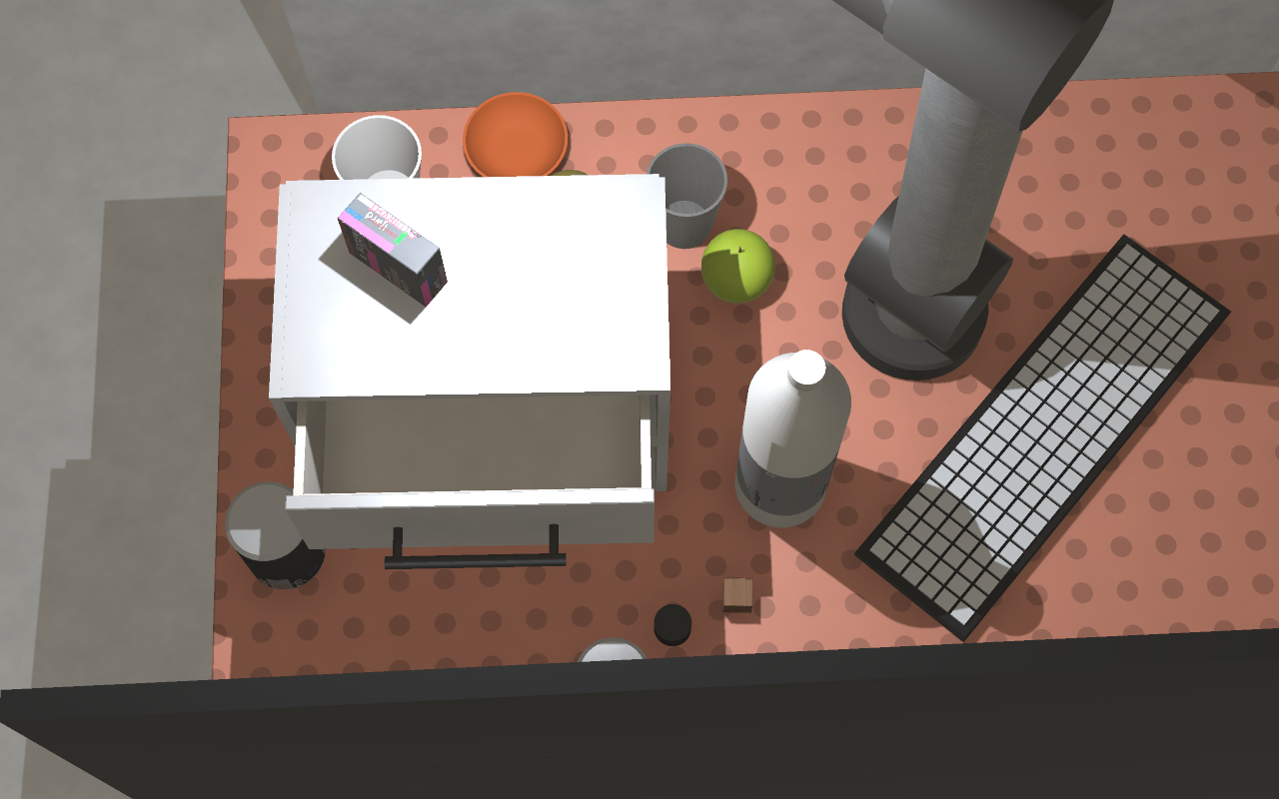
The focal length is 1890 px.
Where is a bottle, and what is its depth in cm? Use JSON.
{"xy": [790, 437], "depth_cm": 157.7}
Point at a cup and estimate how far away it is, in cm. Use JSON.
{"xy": [377, 150], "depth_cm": 189.8}
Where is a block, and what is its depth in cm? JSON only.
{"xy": [737, 595], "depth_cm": 175.3}
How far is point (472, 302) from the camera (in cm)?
158.3
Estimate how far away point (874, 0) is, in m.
1.488
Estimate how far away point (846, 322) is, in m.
1.849
